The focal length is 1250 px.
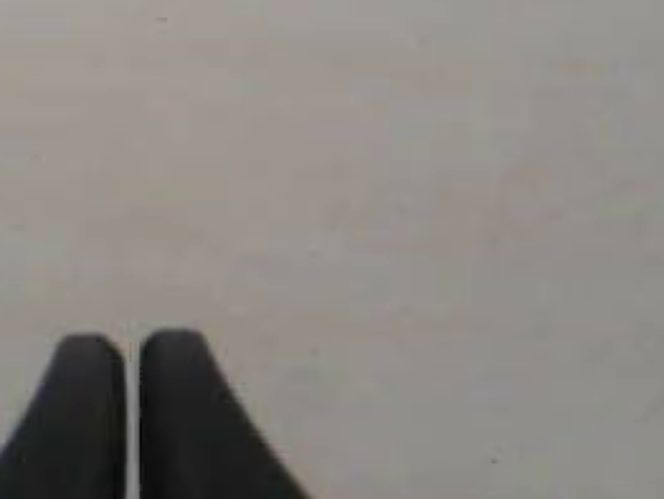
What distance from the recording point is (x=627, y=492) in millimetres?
343

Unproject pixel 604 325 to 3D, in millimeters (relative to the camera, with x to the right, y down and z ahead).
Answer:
(78, 21, 387)

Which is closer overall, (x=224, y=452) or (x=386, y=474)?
(x=224, y=452)

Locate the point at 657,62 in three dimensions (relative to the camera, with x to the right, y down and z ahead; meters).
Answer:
(0.123, -0.072, 0.497)

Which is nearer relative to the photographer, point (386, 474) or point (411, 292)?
point (386, 474)

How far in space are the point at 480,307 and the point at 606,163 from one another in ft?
0.30

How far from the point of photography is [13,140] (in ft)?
1.37

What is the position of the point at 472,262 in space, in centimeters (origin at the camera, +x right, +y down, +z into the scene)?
(4.3, 0.3, 40.0)

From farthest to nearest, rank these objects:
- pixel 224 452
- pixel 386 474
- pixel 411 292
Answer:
pixel 411 292
pixel 386 474
pixel 224 452

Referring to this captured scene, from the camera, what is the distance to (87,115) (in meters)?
0.43

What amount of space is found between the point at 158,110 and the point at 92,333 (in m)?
0.11

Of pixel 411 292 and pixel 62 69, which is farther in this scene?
pixel 62 69

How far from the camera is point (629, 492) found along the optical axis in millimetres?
343

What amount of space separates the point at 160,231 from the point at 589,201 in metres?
0.14

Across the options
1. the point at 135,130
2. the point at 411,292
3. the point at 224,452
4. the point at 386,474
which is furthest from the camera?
the point at 135,130

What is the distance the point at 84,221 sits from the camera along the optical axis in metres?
0.39

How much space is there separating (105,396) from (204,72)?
0.37 m

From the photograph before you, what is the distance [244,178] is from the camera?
0.42 meters

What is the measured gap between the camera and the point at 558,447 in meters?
0.35

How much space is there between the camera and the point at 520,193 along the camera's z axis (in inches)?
16.84

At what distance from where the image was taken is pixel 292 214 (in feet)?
1.33

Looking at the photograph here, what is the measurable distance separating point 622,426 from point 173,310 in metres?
0.12
